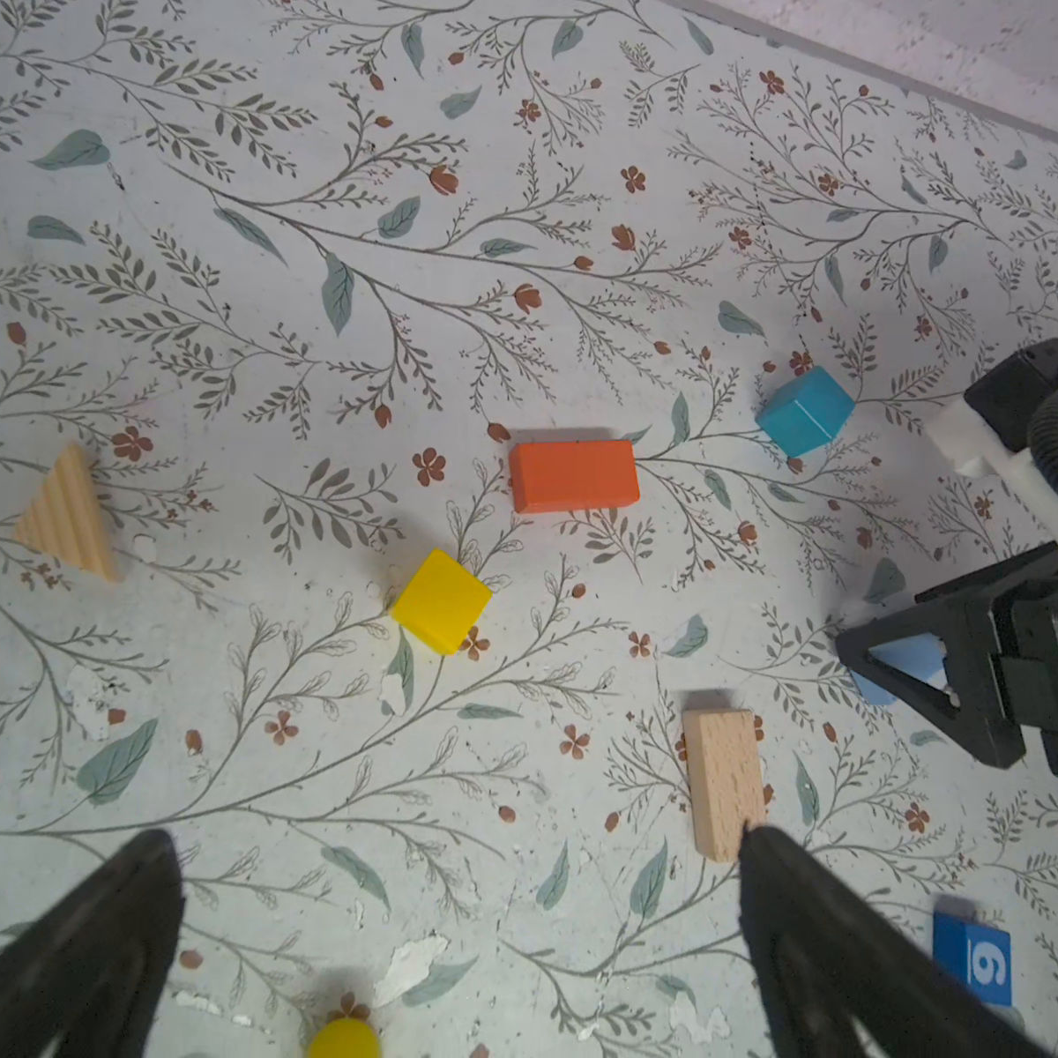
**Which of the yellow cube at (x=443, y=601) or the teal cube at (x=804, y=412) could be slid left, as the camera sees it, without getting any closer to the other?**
the yellow cube

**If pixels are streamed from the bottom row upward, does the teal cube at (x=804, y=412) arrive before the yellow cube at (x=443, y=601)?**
no

